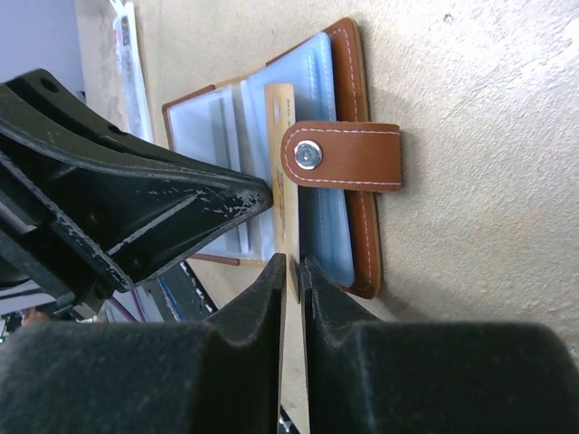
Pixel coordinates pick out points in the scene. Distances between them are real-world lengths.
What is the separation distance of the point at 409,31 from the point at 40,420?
0.126m

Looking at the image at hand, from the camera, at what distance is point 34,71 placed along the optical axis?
0.506ft

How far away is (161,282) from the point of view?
1.283ft

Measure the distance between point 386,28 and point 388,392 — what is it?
0.120 metres

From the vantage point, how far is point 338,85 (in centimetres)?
13.1

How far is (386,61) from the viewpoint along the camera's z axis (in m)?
0.120

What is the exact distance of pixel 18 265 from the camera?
147 millimetres

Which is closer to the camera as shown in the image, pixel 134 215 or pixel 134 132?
pixel 134 215

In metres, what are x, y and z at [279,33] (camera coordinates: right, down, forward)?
(-0.008, -0.087, 0.162)

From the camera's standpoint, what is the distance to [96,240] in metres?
0.159

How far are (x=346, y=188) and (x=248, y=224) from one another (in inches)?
3.64

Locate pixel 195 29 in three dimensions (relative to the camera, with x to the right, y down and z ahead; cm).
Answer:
(-6.5, -12.5, 22.8)

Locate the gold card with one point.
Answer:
(283, 127)

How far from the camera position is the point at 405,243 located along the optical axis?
5.00 inches

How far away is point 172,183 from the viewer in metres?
0.160

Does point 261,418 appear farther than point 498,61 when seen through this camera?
No

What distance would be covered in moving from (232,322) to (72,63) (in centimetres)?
71.5
